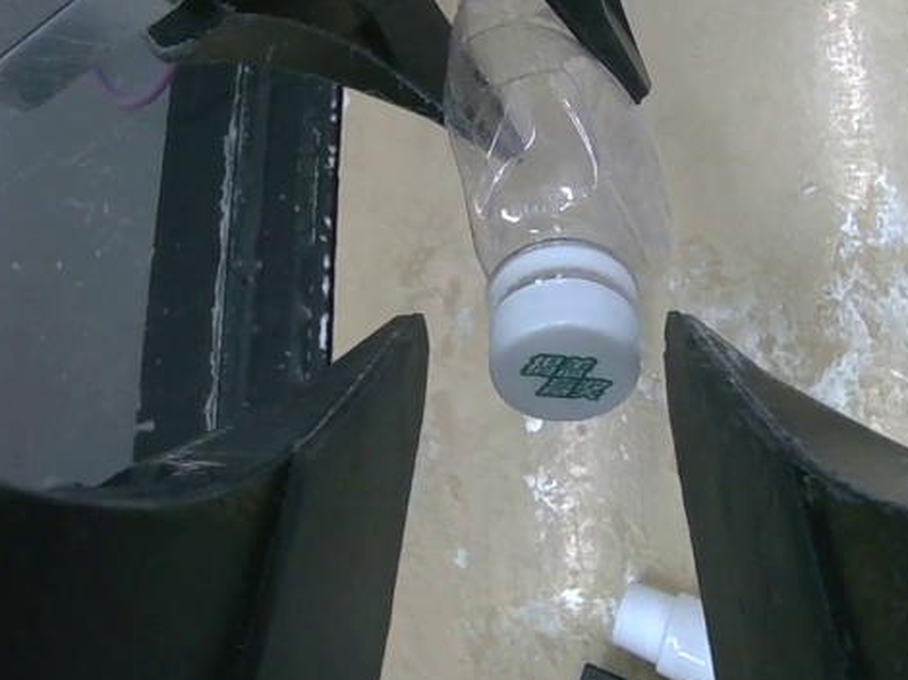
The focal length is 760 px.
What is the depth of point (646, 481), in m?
0.330
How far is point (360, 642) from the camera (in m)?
0.096
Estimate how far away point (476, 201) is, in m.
0.174
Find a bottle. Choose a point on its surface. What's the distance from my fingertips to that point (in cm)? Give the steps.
Where the fingertips would meet: at (543, 331), depth ≈ 14.9 cm
Bottle: at (555, 149), depth ≈ 16.7 cm
Forward = object depth - fingertip depth = 16.7 - 14.9 = 1.8 cm
Right of the fingertips ≈ 0.2 cm
Down from the fingertips ≈ -3.8 cm
Distance = √(forward² + right² + down²) = √(1.8² + 0.2² + (-3.8)²) = 4.2 cm
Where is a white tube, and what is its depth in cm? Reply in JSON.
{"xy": [661, 628], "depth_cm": 29.0}
